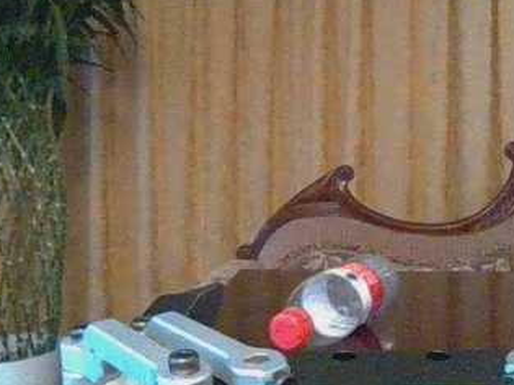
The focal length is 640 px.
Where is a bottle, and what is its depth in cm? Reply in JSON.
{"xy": [346, 294], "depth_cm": 61.2}
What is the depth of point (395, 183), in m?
2.594
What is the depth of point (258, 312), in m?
0.698
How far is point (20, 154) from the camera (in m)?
1.959
